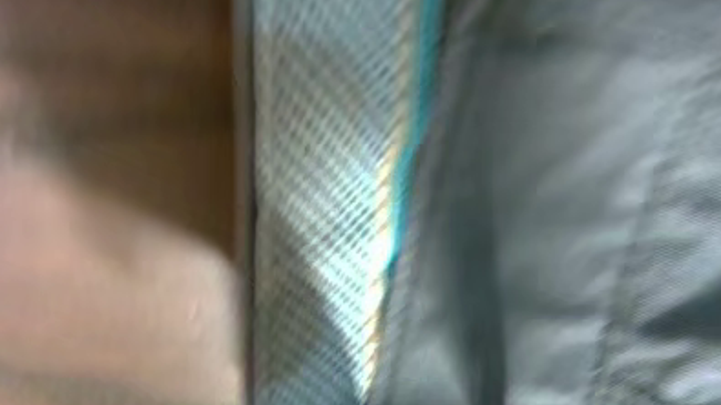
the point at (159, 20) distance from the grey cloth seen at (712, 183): 9.4 centimeters
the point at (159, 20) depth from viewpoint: 7.9 centimeters
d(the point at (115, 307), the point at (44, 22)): 4.6 centimeters
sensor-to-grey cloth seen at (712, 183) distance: 10.2 centimeters
